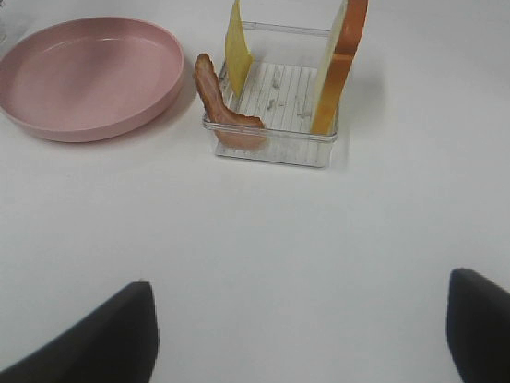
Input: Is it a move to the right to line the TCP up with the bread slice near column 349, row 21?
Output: yes
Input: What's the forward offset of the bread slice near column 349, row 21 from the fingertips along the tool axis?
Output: 34.1 cm
